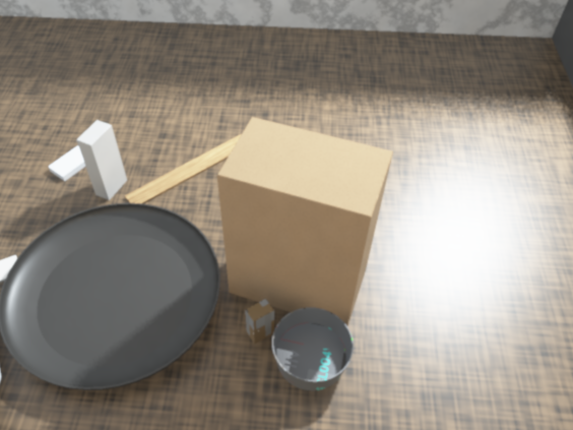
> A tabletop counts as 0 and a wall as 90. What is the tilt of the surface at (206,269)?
27 degrees
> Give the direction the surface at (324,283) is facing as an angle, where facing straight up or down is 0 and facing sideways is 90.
90 degrees
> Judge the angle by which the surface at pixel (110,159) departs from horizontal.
90 degrees
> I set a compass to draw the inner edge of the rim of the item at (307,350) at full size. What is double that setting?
8.0 cm
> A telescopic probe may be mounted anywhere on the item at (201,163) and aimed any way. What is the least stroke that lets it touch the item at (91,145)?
1.6 cm
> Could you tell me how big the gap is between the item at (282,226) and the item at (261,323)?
2.1 cm
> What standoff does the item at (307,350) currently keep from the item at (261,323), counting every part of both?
0.7 cm
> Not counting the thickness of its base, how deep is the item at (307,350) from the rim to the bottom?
2.5 cm
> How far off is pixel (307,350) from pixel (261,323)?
5.8 cm
